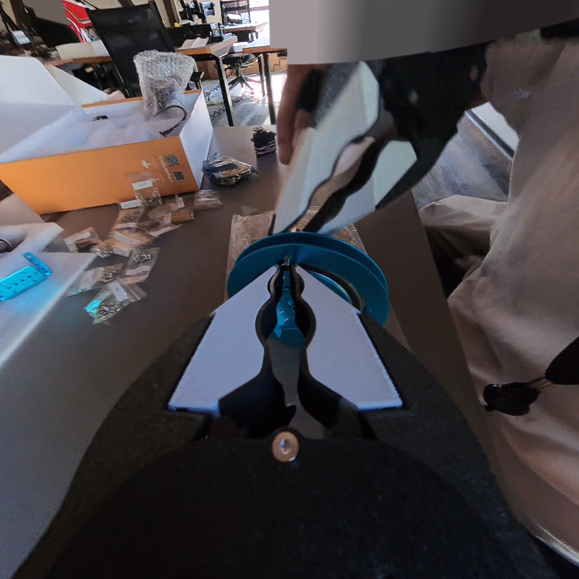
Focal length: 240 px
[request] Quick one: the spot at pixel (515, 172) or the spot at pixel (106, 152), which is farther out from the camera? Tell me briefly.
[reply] The more distant is the spot at pixel (106, 152).
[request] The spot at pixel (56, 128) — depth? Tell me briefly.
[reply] The spot at pixel (56, 128) sits about 49.4 cm away.
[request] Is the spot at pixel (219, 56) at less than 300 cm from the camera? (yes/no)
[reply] yes
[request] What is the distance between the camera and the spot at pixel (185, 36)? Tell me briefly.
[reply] 213.5 cm from the camera.
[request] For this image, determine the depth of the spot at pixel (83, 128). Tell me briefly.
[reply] The spot at pixel (83, 128) sits about 52.2 cm away.
